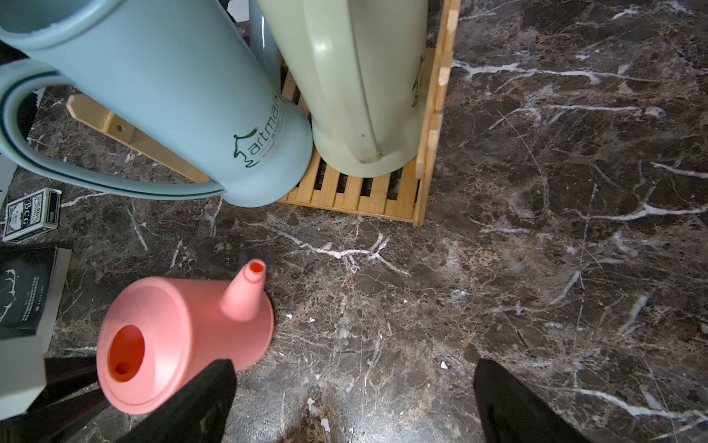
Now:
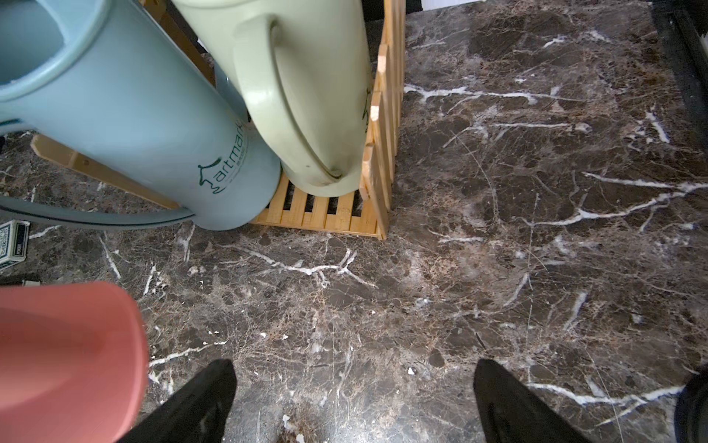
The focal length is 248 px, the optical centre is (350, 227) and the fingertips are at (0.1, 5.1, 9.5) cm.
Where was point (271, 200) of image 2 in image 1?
[302, 179]
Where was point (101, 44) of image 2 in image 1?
out of view
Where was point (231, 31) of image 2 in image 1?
out of view
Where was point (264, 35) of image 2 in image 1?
out of view
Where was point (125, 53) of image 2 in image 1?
[165, 4]
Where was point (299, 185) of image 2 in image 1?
[333, 164]
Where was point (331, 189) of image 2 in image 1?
[369, 168]
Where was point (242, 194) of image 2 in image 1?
[274, 170]
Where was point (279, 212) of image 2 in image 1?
[310, 192]
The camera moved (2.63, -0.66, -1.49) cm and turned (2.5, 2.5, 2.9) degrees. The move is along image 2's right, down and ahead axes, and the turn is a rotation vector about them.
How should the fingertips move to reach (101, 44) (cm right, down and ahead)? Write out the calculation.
In image 1: out of view, so can't triangulate
Depth by eye ≈ 14.3 cm
Right of the camera ≈ -14.4 cm
Down from the camera ≈ -9.9 cm
From the fingertips = (right, down, depth) - fingertips = (-14.4, -9.9, 14.3) - (0.1, 5.1, 9.5) = (-14.5, -15.0, 4.8) cm
Between the fingers? no
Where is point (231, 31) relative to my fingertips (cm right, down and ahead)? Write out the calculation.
In image 1: out of view, so can't triangulate
Depth by eye ≈ 13.5 cm
Right of the camera ≈ -6.5 cm
Down from the camera ≈ -9.9 cm
From the fingertips = (right, down, depth) - fingertips = (-6.5, -9.9, 13.5) - (0.1, 5.1, 9.5) = (-6.6, -15.0, 4.0) cm
Between the fingers? no
